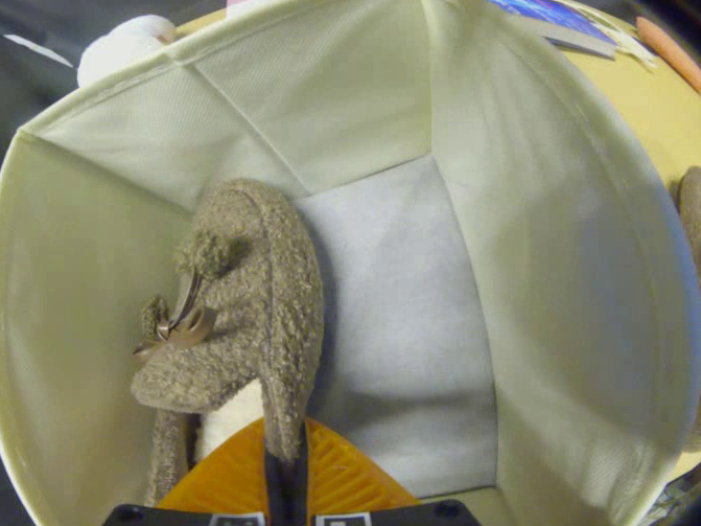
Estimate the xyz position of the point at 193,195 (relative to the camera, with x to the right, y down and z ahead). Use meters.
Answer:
(-0.093, -0.050, 0.189)

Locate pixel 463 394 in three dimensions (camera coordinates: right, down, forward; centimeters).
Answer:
(6.4, 7.9, 16.7)

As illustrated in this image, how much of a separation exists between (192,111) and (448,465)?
0.783ft

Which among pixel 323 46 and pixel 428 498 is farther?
pixel 428 498

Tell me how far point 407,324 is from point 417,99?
134mm

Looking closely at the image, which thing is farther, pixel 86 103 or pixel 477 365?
pixel 477 365

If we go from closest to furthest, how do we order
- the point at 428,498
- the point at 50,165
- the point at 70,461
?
the point at 70,461 → the point at 50,165 → the point at 428,498

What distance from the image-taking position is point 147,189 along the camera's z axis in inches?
6.79

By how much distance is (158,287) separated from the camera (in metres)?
0.18

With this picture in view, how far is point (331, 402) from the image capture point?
0.583 ft

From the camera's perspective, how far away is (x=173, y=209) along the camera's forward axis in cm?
19.6

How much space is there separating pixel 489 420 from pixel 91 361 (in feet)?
0.69

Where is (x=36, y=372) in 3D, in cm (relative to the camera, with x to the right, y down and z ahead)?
(-13.2, 5.1, 9.2)

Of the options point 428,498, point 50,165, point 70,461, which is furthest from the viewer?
point 428,498

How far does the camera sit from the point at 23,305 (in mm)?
94

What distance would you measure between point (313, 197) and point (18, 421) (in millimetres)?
218

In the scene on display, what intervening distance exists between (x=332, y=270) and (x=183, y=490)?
0.15m

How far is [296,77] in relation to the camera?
11.7cm

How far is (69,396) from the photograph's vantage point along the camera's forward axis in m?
0.10

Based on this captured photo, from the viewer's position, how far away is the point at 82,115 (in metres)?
0.10

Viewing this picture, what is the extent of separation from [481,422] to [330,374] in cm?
9.2

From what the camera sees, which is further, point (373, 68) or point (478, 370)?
point (478, 370)

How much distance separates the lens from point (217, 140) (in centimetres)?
14.4
